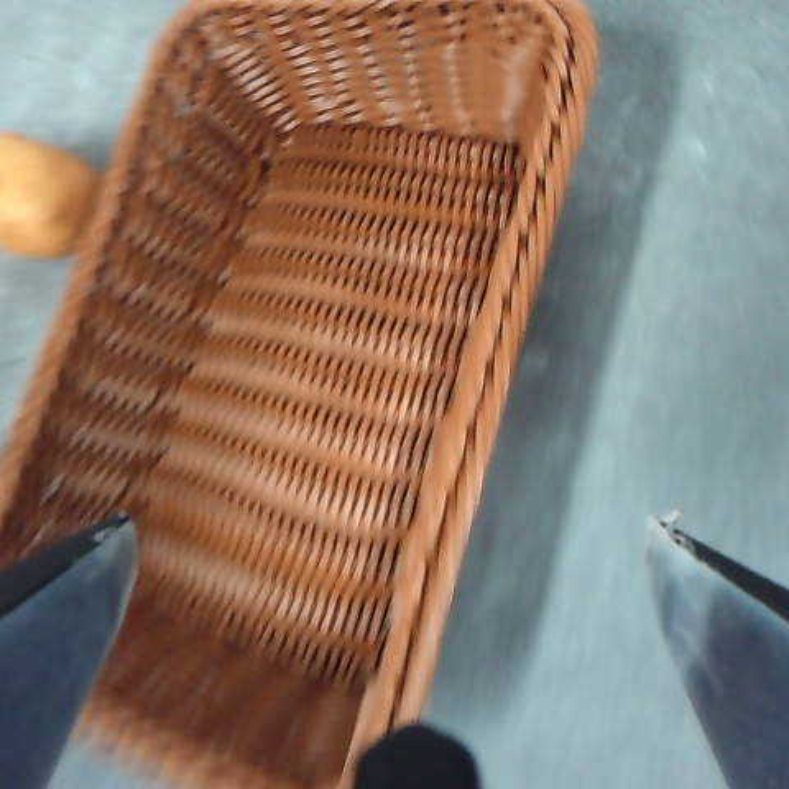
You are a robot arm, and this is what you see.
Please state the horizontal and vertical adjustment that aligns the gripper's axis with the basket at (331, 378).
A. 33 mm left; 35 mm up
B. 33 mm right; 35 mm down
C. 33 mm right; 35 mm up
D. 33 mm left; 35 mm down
D.
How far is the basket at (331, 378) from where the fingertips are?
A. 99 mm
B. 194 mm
B.
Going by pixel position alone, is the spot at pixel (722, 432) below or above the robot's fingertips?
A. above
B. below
A.
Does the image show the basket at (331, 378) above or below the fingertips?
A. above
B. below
A.
